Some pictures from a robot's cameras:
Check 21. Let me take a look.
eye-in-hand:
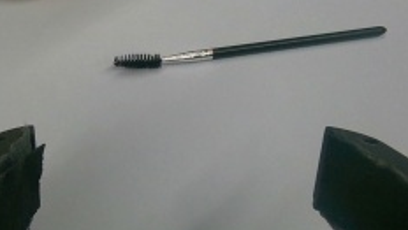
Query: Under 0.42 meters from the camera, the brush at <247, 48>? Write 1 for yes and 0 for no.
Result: 1
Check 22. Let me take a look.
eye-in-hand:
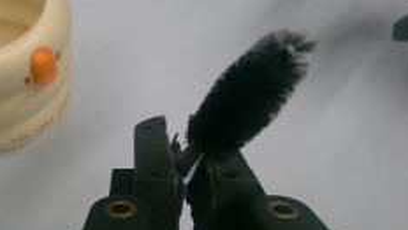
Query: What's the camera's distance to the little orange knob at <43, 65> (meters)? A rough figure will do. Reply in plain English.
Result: Maybe 0.19 meters.
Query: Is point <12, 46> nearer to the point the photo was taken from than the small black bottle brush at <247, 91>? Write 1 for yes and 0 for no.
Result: 0
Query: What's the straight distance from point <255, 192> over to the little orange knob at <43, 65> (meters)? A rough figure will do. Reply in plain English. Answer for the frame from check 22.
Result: That's roughly 0.15 meters.
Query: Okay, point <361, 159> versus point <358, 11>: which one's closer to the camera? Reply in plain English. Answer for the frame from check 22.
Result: Point <361, 159> is in front.
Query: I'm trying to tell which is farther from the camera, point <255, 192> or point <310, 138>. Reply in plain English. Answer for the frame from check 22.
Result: Point <310, 138> is farther.
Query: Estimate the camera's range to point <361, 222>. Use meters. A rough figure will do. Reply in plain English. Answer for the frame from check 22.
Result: Around 0.32 meters.
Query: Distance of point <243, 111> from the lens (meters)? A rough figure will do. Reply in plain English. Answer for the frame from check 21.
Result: Roughly 0.21 meters.
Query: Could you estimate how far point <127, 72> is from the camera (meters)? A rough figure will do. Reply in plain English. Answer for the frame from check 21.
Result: Depth: 0.21 meters.
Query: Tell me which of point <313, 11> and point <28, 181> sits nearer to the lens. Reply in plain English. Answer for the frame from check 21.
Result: I'd say point <28, 181>.
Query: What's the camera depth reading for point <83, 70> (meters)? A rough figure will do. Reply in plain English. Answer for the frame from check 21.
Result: Roughly 0.21 meters from the viewpoint.
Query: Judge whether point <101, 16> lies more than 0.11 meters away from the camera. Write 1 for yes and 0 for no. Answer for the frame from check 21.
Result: 1
